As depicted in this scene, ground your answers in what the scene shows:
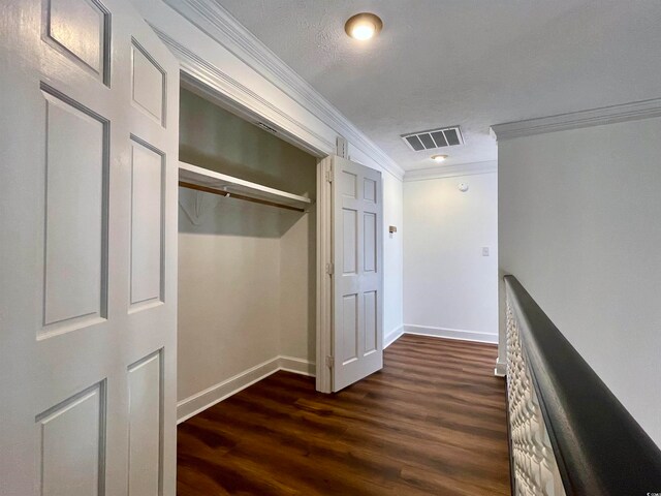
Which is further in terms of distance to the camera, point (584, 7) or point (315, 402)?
point (315, 402)

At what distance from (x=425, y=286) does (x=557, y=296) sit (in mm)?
1829

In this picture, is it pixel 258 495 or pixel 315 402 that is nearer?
pixel 258 495

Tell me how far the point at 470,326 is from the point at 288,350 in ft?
8.26

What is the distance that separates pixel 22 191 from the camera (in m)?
0.65

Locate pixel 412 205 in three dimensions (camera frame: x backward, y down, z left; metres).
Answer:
(-4.56, -0.64, -1.22)

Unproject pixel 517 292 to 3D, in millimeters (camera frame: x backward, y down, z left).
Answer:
(-1741, 254, -1061)

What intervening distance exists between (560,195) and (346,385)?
257 centimetres

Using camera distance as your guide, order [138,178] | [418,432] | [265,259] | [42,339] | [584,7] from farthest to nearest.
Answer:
[265,259]
[418,432]
[584,7]
[138,178]
[42,339]

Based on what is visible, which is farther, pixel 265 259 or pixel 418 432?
pixel 265 259

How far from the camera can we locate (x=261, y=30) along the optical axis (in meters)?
1.70

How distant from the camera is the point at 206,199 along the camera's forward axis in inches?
95.0

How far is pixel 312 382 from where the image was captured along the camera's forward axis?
2.90 meters

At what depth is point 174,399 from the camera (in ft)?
4.04

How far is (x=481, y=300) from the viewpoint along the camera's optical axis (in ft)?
13.4

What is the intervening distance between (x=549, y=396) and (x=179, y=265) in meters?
2.23

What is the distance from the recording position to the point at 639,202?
2521 millimetres

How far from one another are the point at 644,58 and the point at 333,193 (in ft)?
7.20

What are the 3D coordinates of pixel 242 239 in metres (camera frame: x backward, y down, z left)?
(-2.79, -0.08, 0.80)

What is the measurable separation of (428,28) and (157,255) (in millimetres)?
1762

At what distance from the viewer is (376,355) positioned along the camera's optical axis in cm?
316

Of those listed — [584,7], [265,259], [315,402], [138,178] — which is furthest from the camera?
[265,259]

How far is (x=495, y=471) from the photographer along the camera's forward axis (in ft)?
5.59
